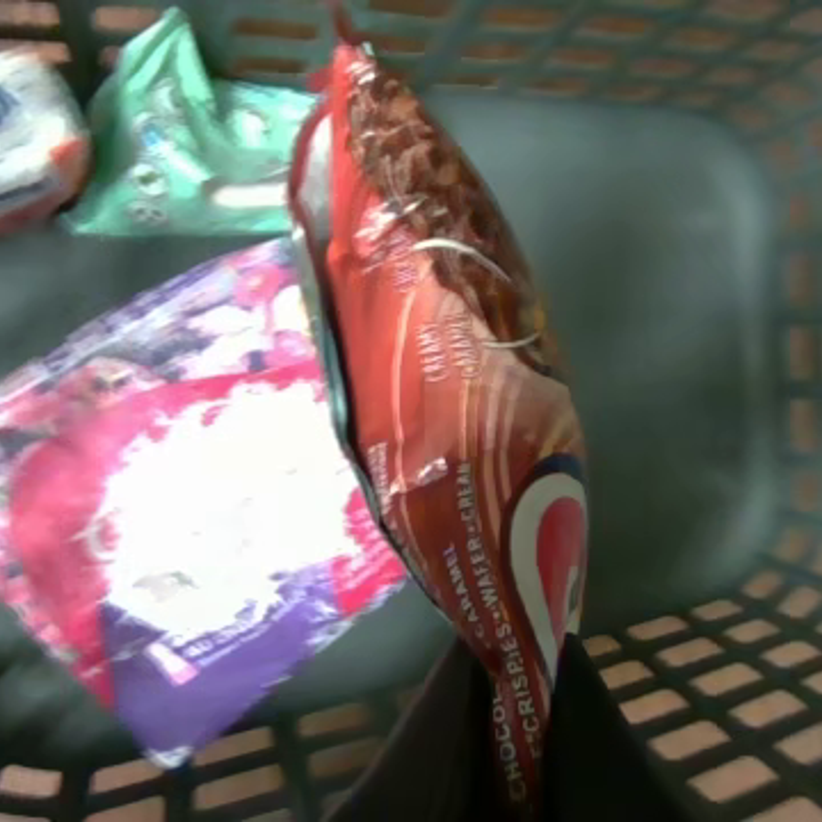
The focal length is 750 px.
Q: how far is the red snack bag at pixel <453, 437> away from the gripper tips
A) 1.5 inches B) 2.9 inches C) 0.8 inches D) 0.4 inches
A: A) 1.5 inches
